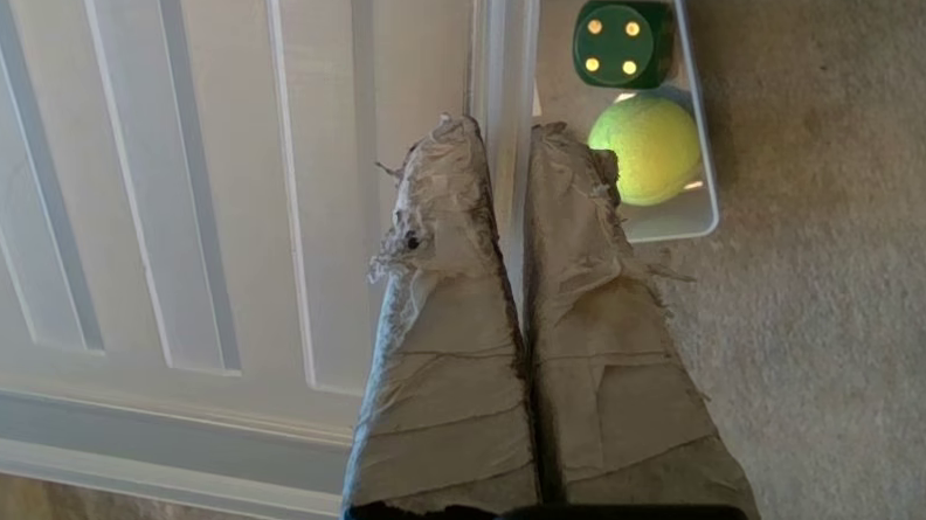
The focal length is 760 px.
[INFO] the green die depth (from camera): 0.438 meters.
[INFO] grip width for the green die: 0.059 meters.
